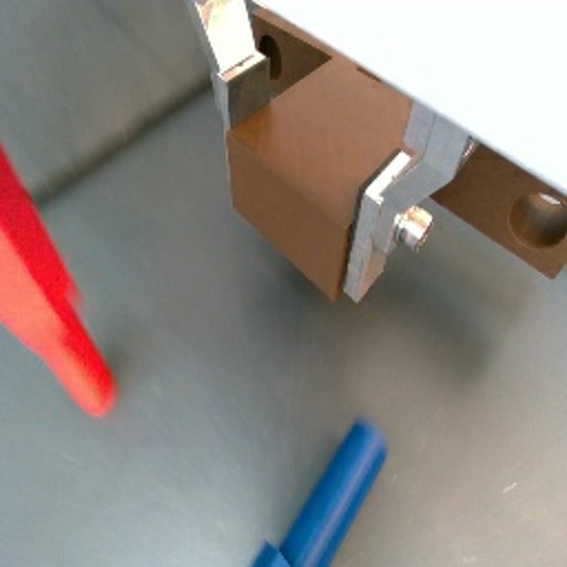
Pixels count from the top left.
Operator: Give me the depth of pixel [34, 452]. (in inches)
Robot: 5.4
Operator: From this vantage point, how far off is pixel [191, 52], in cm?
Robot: 26.2
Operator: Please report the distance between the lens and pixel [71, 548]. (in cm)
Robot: 12.2
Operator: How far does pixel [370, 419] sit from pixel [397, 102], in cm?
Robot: 11.2
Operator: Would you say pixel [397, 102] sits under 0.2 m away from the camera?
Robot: yes
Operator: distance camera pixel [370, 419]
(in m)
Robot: 0.145
